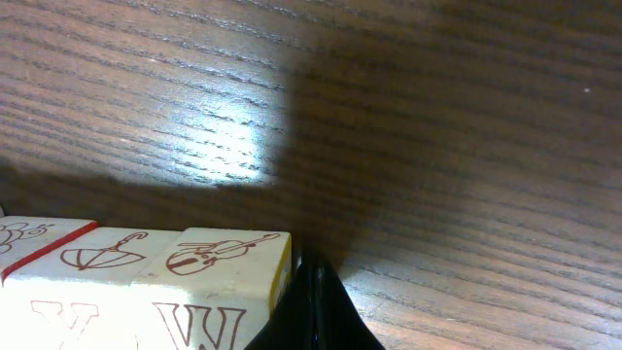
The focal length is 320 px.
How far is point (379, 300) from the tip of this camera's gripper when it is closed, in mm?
23

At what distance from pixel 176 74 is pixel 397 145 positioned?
0.06 meters

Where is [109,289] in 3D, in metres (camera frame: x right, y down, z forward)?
(-0.045, 0.026, 0.070)

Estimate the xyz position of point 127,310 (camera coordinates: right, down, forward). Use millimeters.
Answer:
(-41, 31, 71)

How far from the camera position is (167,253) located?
0.266 feet

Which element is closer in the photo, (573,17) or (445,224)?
(573,17)

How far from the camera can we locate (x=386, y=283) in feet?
0.31

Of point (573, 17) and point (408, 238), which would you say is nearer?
point (573, 17)

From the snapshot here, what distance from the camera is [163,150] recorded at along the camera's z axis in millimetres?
86

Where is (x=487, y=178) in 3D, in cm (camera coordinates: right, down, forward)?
(4.6, 0.1, 8.0)

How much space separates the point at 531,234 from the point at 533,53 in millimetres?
47

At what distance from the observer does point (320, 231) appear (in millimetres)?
90

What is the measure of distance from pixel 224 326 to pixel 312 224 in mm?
34

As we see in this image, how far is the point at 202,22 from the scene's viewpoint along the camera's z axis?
2.84 inches

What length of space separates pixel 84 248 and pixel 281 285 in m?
0.06

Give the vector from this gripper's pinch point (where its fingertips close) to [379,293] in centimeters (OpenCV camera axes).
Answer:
(2.2, 0.2, 0.2)

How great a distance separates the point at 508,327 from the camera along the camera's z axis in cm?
9.7

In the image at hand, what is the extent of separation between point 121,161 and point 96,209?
2.0cm

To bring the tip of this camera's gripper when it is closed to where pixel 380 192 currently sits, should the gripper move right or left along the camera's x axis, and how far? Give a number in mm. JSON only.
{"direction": "right", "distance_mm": 19}

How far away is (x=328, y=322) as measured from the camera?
2.41 inches

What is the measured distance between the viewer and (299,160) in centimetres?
8.3

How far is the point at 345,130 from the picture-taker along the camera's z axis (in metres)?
0.08

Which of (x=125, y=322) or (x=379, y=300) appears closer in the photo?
(x=125, y=322)

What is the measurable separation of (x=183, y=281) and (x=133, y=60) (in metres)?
0.06
